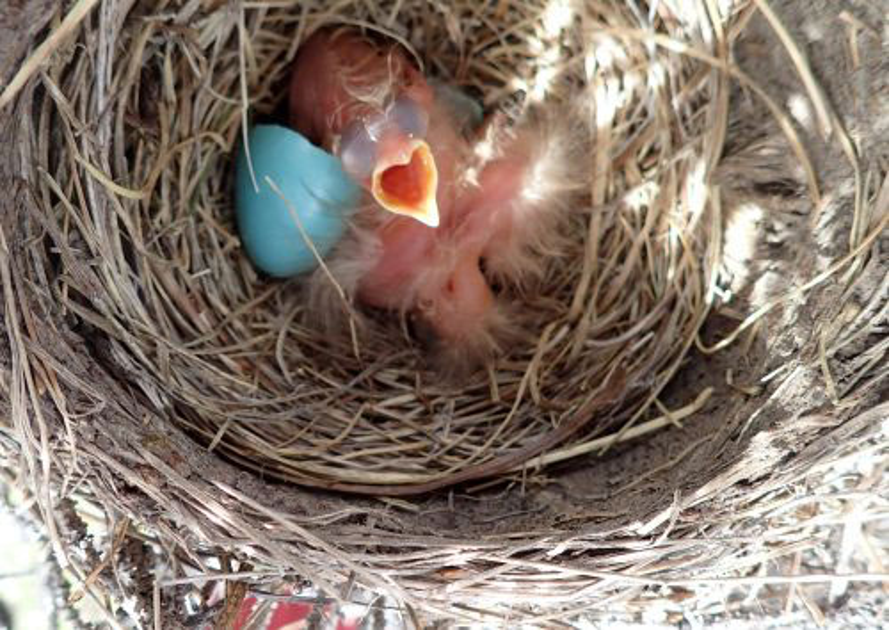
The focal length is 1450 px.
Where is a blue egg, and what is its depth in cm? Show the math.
Pixel: (301, 194)
Edges: (281, 127), (299, 273)
Apparent span = √((299 - 281)² + (273 - 127)²) = 147 px
Physical span ≈ 2.1 cm
Depth = focal length × physical span / apparent span = 1450 × 2.1 / 147 = 20.7 cm
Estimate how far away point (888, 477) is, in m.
0.194
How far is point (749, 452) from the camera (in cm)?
18.5
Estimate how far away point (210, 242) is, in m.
0.209
